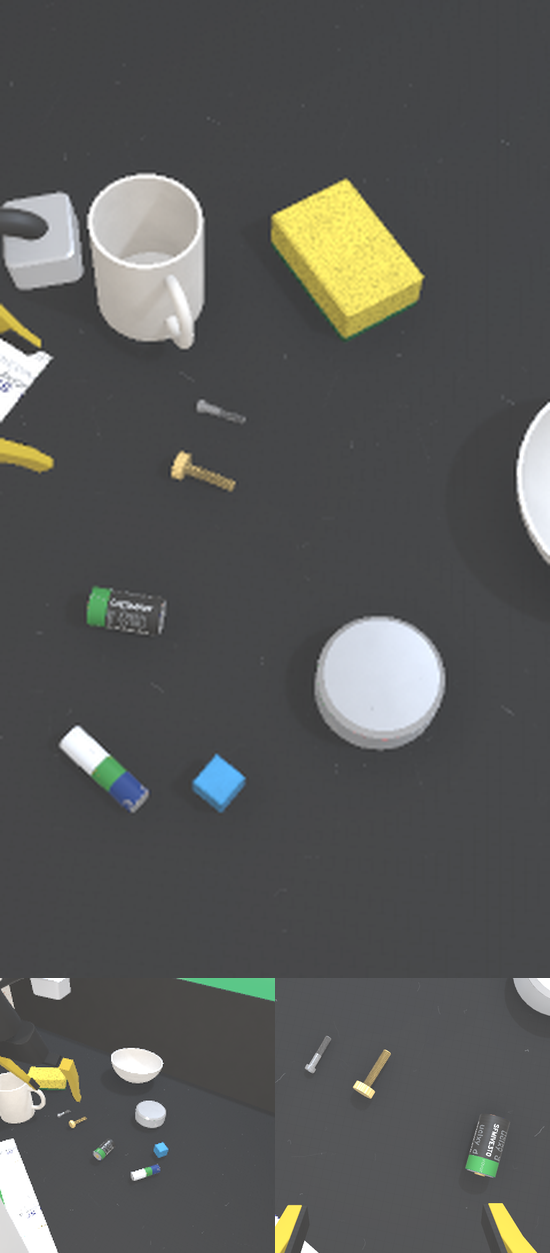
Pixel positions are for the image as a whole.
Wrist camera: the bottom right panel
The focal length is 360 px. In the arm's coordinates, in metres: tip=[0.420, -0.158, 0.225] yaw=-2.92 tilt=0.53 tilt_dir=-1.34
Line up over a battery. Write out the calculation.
Battery: pixel (487, 1145)
Where the gripper would land: (395, 1186)
Gap right in the picture: about 0.077 m
Gap up in the picture: about 0.035 m
Picture right, in the arm's axes = (cos(yaw), sin(yaw)) = (cos(-2.92), sin(-2.92)) = (-0.976, -0.220)
Picture up, in the arm's axes = (-sin(yaw), cos(yaw)) = (0.220, -0.976)
Move = gap right * picture right + gap up * picture up = 0.077 * (-0.976, -0.220) + 0.035 * (0.220, -0.976) = (-0.067, -0.051) m
Goal = tip + move = (0.420, -0.158) + (-0.067, -0.051) = (0.353, -0.209) m
Distance to move = sqrt((-0.067)^2 + (-0.051)^2) = 0.084 m
Lined up before the move (within 0.02 m)? 0.084 >= 0.02, so no
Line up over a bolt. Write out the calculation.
Bolt: pixel (372, 1076)
Where the gripper would land: (395, 1186)
Gap right in the picture: about -0.020 m
Gap up in the picture: about 0.098 m
Picture right, in the arm's axes = (cos(yaw), sin(yaw)) = (cos(-2.92), sin(-2.92)) = (-0.976, -0.220)
Picture up, in the arm's axes = (-sin(yaw), cos(yaw)) = (0.220, -0.976)
Move = gap right * picture right + gap up * picture up = -0.020 * (-0.976, -0.220) + 0.098 * (0.220, -0.976) = (0.041, -0.091) m
Goal = tip + move = (0.420, -0.158) + (0.041, -0.091) = (0.461, -0.249) m
Distance to move = sqrt(0.041^2 + (-0.091)^2) = 0.100 m
Lined up before the move (within 0.02 m)? 0.100 >= 0.02, so no
